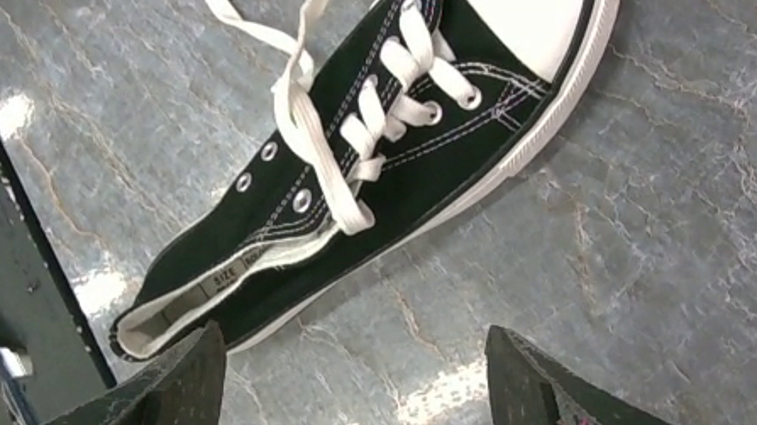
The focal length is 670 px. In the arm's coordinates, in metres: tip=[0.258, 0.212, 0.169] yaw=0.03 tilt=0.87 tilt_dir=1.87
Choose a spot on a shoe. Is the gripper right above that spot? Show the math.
Shoe: pixel (469, 63)
Going straight down, the gripper lands at: (461, 290)
Offset right in the picture ≈ 0.011 m
Offset up in the picture ≈ 0.089 m
Picture right, in the arm's axes = (cos(yaw), sin(yaw)) = (cos(0.03), sin(0.03)) = (1.000, 0.030)
Picture up, in the arm's axes = (-sin(yaw), cos(yaw)) = (-0.030, 1.000)
Move = offset right × picture right + offset up × picture up = 0.011 × (1.000, 0.030) + 0.089 × (-0.030, 1.000) = (0.008, 0.089) m
Target = tip + move = (0.258, 0.212) + (0.008, 0.089) = (0.266, 0.301) m
Distance to move = √(0.008² + 0.089²) = 0.089 m
Lined up (within 0.02 m)? 0.089 ≥ 0.02, so no
